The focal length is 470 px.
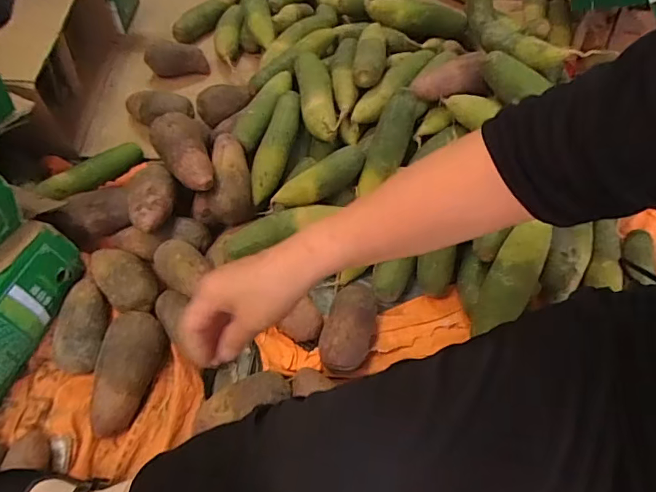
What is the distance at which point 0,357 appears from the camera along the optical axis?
0.629 metres

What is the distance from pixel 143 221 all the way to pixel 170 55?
49.9 cm

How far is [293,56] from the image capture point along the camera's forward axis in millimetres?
926

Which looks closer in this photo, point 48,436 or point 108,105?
point 48,436

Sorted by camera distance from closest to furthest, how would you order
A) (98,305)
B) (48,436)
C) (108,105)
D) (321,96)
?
(48,436)
(98,305)
(321,96)
(108,105)

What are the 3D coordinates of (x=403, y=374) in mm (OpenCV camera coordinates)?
(56, 96, 351)

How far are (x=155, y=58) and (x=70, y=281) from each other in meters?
0.554

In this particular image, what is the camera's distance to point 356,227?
0.351 meters

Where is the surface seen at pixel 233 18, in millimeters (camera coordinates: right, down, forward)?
(-217, -524, 1089)

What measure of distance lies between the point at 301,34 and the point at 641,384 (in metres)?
0.890

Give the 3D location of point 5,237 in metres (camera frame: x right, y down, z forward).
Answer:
(-0.443, -0.012, 0.649)

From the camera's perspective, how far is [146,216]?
2.266ft

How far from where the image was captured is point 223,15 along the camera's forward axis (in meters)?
1.109

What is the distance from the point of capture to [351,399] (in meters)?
0.323

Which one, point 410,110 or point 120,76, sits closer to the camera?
point 410,110

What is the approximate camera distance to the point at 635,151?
23.9 cm

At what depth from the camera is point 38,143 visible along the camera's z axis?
874mm

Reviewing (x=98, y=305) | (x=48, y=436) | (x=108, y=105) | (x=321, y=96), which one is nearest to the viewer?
(x=48, y=436)

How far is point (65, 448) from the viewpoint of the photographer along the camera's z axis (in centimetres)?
62.6

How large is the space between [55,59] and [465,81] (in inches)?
30.80

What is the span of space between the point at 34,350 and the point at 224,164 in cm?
40.2
